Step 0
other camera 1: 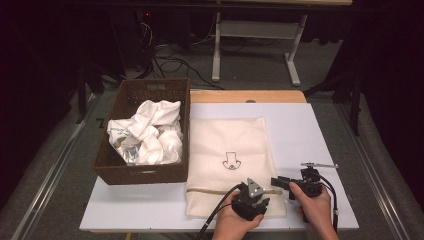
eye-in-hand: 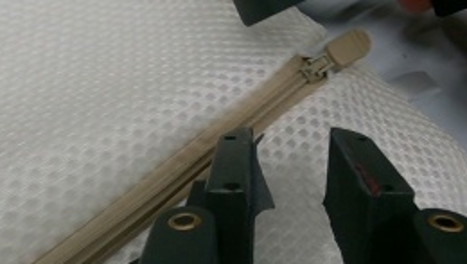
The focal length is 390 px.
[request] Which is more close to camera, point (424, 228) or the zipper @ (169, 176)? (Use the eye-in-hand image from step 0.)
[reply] Point (424, 228)
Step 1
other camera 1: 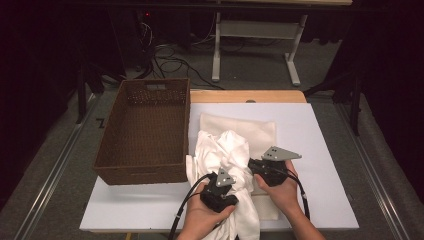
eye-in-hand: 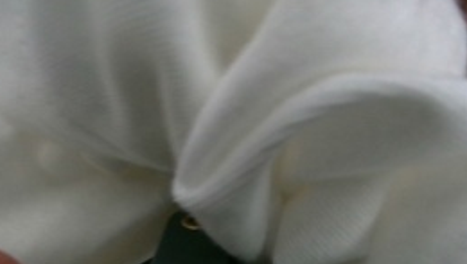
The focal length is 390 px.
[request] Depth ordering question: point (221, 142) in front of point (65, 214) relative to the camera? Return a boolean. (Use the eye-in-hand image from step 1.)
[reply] True
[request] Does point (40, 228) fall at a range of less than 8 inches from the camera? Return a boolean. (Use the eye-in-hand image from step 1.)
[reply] True
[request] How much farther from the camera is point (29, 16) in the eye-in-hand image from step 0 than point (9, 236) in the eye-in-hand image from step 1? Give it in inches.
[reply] 1.0 inches
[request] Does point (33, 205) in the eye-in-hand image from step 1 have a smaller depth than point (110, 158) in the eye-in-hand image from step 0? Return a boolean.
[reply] False
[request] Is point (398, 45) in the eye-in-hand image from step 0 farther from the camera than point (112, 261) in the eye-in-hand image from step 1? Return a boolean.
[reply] True
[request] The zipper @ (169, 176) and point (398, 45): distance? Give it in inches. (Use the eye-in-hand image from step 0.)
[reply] 5.2 inches
